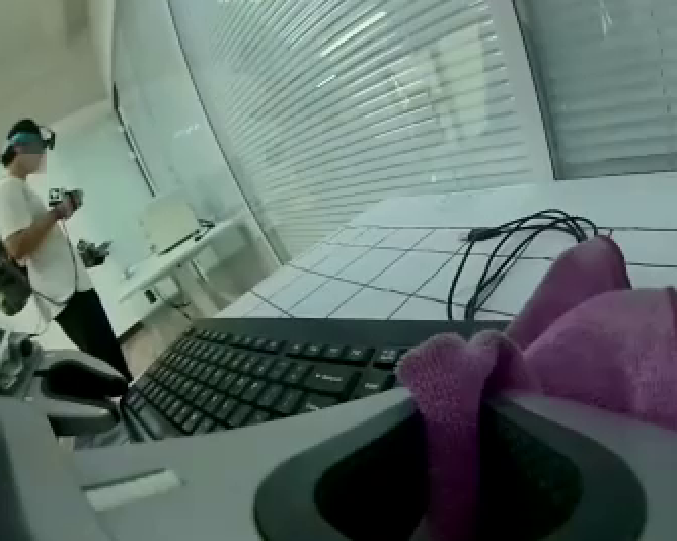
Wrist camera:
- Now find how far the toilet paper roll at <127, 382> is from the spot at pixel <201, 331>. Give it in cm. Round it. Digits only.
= not visible
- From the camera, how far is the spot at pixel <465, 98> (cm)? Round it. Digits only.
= 37
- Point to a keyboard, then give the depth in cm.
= <260, 373>, 22cm
